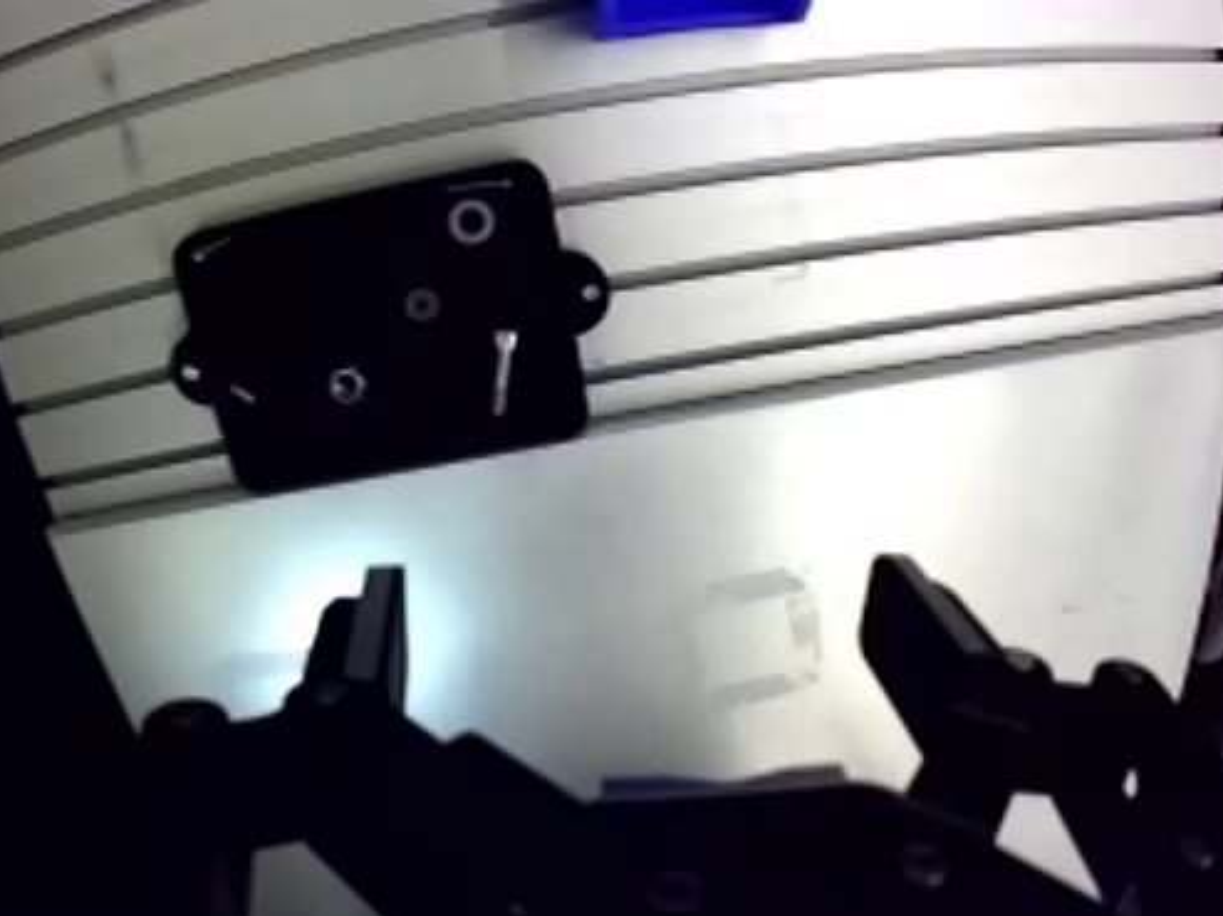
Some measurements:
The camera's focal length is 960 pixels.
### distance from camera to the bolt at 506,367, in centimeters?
~50.4cm

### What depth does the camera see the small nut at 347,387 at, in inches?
~20.2in

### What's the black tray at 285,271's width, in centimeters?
~15.2cm

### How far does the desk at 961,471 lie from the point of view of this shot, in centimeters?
~52.5cm

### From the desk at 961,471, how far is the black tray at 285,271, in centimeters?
~41.2cm

